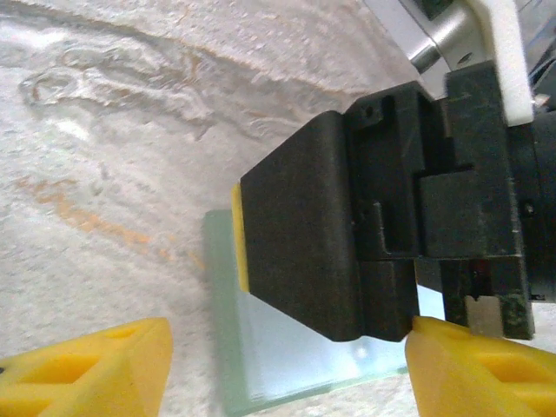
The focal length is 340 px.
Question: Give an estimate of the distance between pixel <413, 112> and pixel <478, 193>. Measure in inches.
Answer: Just about 0.9 inches.

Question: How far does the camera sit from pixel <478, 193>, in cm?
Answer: Its depth is about 7.1 centimetres.

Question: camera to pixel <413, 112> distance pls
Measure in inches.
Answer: Maybe 3.1 inches.

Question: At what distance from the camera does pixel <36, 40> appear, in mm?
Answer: Depth: 198 millimetres.

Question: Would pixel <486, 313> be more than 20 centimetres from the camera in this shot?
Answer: no

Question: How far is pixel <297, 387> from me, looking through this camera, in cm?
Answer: Roughly 18.0 centimetres.

